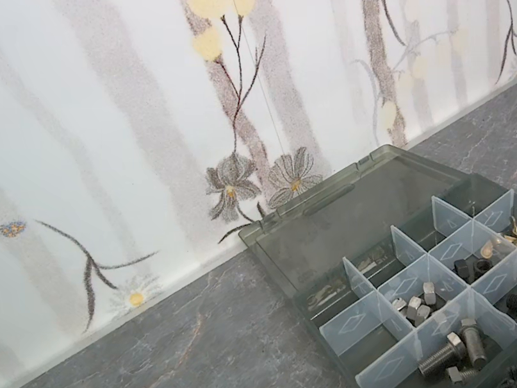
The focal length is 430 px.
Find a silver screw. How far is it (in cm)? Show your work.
Location: (450, 354)
Opposite edges: (424, 377), (461, 340)
Size in pixels = √((461 − 424)² + (377 − 340)²) = 52 px
Real size ≈ 4.9 cm
Distance = focal length × real size / size in pixels = 430 × 4.9 / 52 = 40.5 cm
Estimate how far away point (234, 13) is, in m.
0.552
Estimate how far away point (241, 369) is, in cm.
47.6
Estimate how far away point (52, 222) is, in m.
0.531
